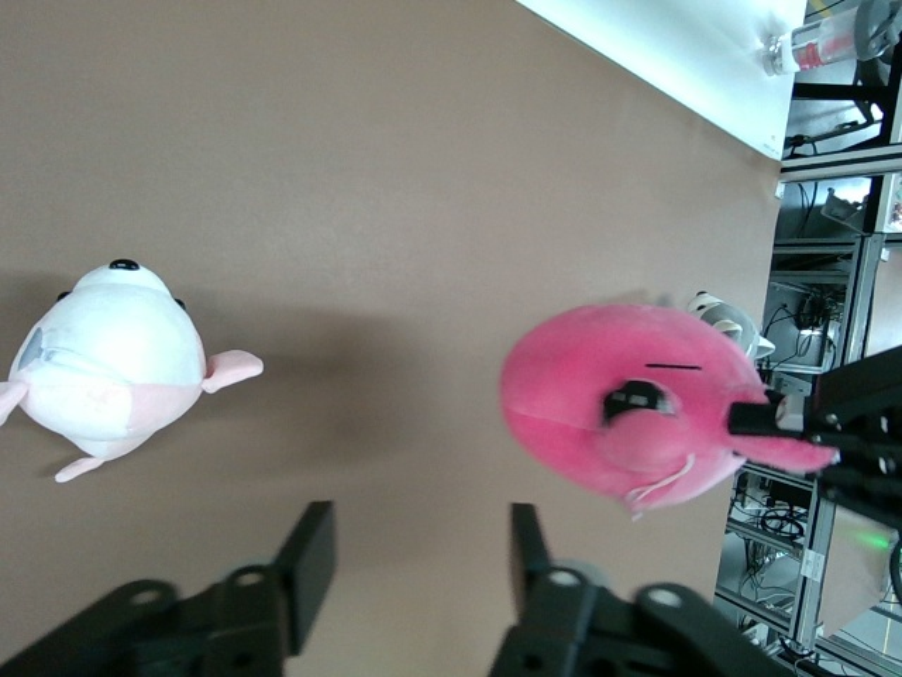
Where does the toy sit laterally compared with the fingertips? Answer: right 123 millimetres
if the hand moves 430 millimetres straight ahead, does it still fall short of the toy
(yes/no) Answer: no
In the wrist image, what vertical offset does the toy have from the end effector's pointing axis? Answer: up 6 millimetres
